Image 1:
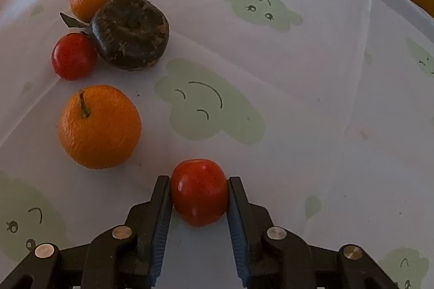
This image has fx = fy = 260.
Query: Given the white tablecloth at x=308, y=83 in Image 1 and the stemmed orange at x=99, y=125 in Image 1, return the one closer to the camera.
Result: The stemmed orange
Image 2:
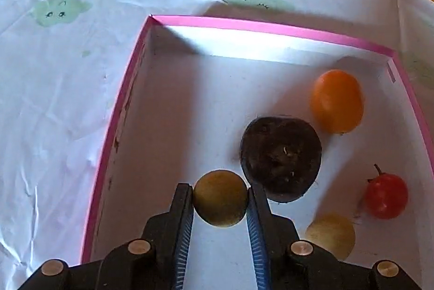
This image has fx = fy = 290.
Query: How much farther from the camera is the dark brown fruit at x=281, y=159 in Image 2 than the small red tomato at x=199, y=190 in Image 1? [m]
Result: 0.030 m
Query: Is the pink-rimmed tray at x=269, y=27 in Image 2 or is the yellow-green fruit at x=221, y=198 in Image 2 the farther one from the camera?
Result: The pink-rimmed tray
